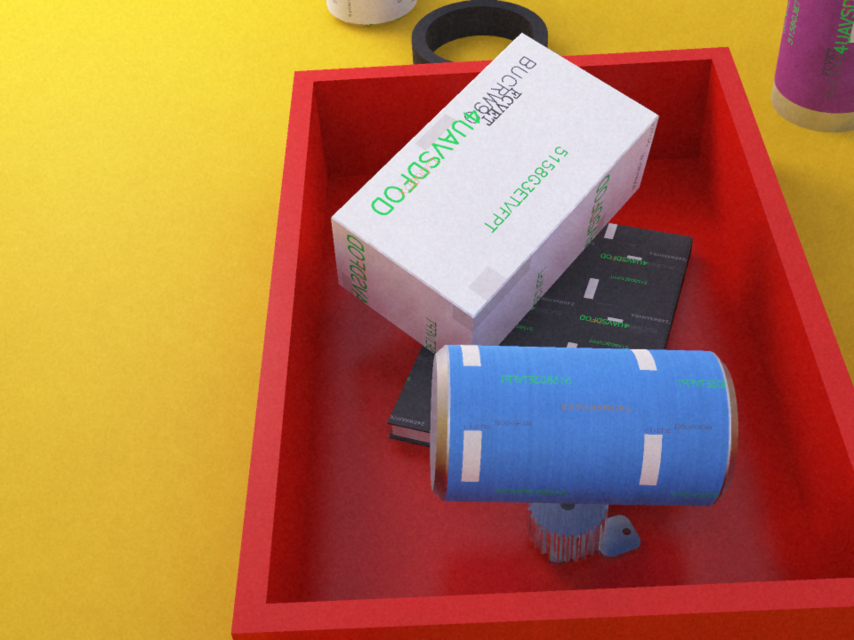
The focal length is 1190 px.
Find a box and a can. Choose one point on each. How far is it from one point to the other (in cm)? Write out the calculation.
Box: at (493, 199), depth: about 58.4 cm
Can: at (582, 426), depth: about 47.3 cm
Offset in the image plane: about 10.6 cm
Depth offset = 58.4 - 47.3 = 11.1 cm
Straight-line distance = sqrt(offset in the image plane^2 + depth offset^2) = sqrt(10.6^2 + 11.1^2) = 15.3 cm
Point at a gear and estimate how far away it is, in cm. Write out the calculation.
Position in the image: (567, 529)
Edges: (527, 532), (606, 532)
Size in the image = 606 - 527 = 79 px
Real size: about 3.5 cm
Depth = focal length * real size / size in the image = 1190 * 3.5 / 79 = 52.7 cm
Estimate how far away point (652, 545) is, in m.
0.546
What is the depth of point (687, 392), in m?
0.479
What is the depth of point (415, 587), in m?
0.537
